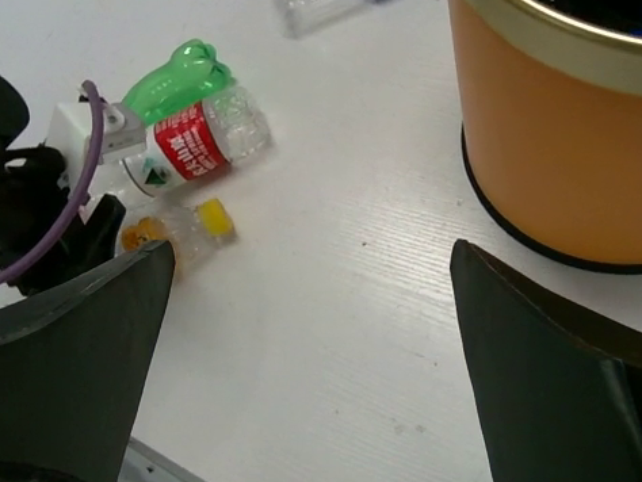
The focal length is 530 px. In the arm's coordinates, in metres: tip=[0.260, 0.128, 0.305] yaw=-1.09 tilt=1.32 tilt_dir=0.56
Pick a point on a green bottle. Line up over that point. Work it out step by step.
Green bottle: pixel (175, 79)
Where the gripper would land: (437, 366)
Offset right in the picture ≈ -0.228 m
Offset up in the picture ≈ 0.267 m
Picture right, in the arm's axes = (cos(yaw), sin(yaw)) = (cos(-1.09), sin(-1.09)) = (0.462, -0.887)
Picture up, in the arm's axes = (-sin(yaw), cos(yaw)) = (0.887, 0.462)
Move = offset right × picture right + offset up × picture up = -0.228 × (0.462, -0.887) + 0.267 × (0.887, 0.462) = (0.131, 0.326) m
New position = tip + move = (0.260, 0.128) + (0.131, 0.326) = (0.391, 0.454) m
Distance to move = √(0.131² + 0.326²) = 0.351 m
Lined up to begin with (within 0.02 m)? 0.351 ≥ 0.02, so no
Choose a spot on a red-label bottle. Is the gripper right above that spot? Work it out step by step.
Red-label bottle: pixel (191, 144)
Where the gripper would land: (437, 366)
Offset right in the picture ≈ -0.201 m
Offset up in the picture ≈ 0.190 m
Picture right, in the arm's axes = (cos(yaw), sin(yaw)) = (cos(-1.09), sin(-1.09)) = (0.462, -0.887)
Picture up, in the arm's axes = (-sin(yaw), cos(yaw)) = (0.887, 0.462)
Move = offset right × picture right + offset up × picture up = -0.201 × (0.462, -0.887) + 0.190 × (0.887, 0.462) = (0.076, 0.266) m
New position = tip + move = (0.260, 0.128) + (0.076, 0.266) = (0.336, 0.394) m
Distance to move = √(0.076² + 0.266²) = 0.277 m
Lined up (within 0.02 m)? 0.277 ≥ 0.02, so no
